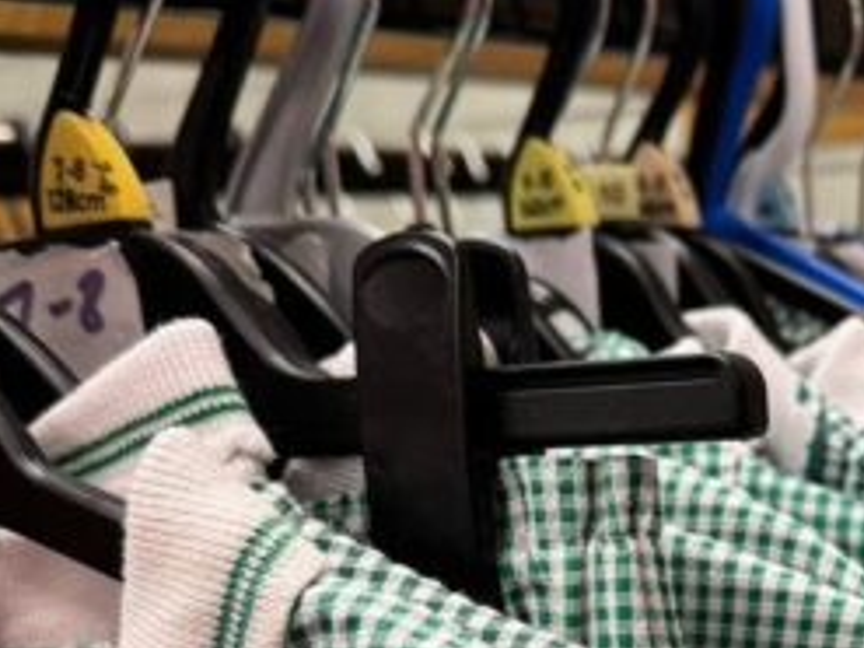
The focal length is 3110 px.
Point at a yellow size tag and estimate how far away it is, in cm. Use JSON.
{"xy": [85, 176], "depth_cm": 65.8}
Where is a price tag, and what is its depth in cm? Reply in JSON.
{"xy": [68, 299], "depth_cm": 65.3}
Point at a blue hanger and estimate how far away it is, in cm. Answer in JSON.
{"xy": [739, 99], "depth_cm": 87.4}
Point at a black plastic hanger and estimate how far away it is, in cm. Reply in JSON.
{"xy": [232, 57], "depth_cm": 69.8}
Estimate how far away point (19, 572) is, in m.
0.586
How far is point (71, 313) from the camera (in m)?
0.654
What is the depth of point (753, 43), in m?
0.866
